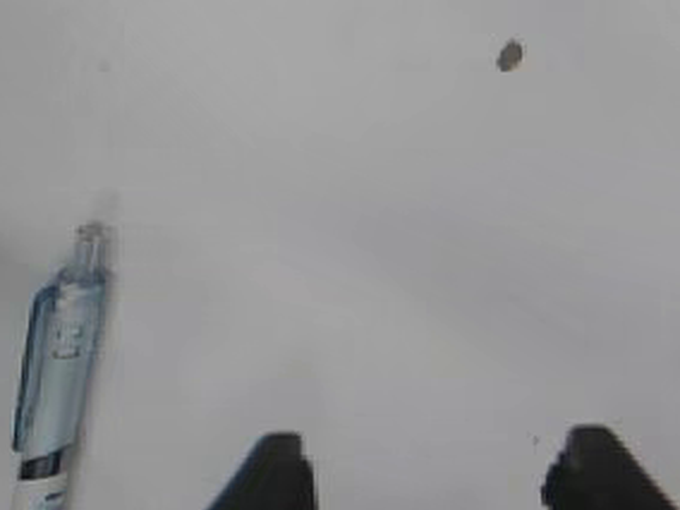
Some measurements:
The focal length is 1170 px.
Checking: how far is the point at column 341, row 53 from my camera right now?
26.6 cm
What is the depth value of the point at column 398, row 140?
26.9 cm
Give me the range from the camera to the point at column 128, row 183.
28.1 cm
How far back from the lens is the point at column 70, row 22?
27.5 cm
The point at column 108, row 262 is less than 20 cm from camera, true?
no
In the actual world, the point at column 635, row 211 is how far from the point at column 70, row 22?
13.6 cm
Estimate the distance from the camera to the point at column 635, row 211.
26.3 cm
